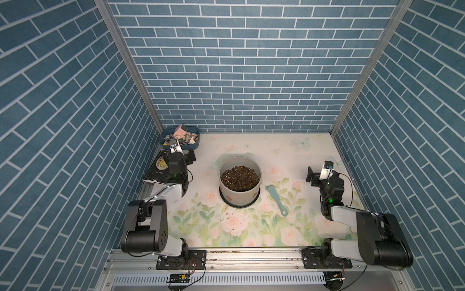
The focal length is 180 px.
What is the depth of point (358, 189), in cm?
101.9
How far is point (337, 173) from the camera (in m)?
0.825
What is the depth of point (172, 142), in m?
0.762
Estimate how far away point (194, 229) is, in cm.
82.8
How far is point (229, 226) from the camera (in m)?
0.838
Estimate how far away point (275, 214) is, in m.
0.877
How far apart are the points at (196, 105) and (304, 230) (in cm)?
90.6
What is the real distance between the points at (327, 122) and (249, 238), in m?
0.901
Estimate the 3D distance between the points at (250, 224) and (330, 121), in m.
0.862
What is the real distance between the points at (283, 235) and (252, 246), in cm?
14.8
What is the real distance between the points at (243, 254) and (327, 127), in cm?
96.9
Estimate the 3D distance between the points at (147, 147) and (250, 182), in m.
0.666
